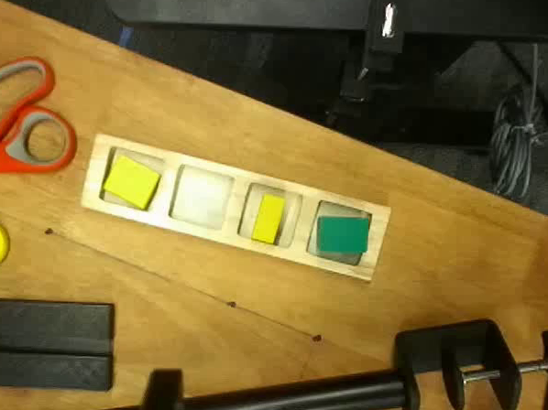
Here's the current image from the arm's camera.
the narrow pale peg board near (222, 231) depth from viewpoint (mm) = 484
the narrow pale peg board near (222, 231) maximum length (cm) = 21.7
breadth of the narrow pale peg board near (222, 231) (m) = 0.055
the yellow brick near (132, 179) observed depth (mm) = 476
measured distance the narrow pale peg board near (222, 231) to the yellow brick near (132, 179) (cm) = 7.3
